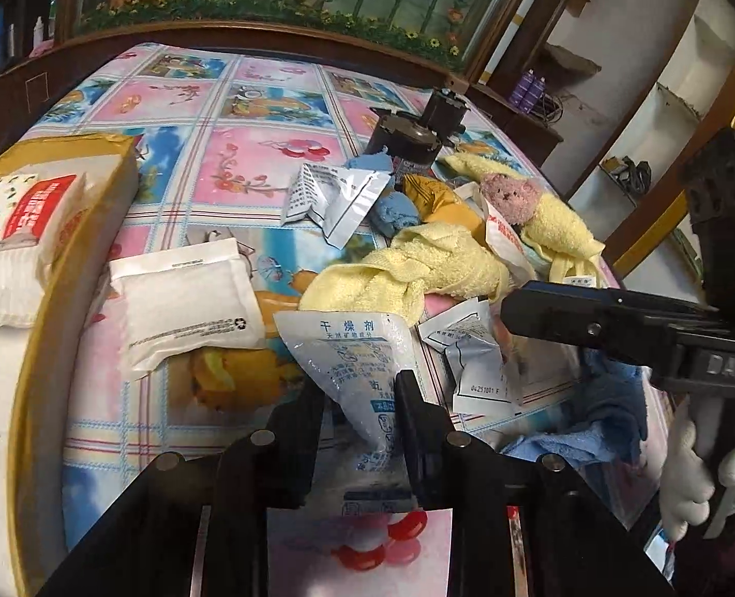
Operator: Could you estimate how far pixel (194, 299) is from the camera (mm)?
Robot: 138 mm.
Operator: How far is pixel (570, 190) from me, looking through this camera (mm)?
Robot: 1144 mm.
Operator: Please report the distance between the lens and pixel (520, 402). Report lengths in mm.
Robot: 183 mm.
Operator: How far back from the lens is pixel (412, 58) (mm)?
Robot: 1039 mm.
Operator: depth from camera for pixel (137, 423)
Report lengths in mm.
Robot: 103 mm.
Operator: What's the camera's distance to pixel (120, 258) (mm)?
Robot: 143 mm.
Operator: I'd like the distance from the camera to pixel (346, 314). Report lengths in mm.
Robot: 129 mm.
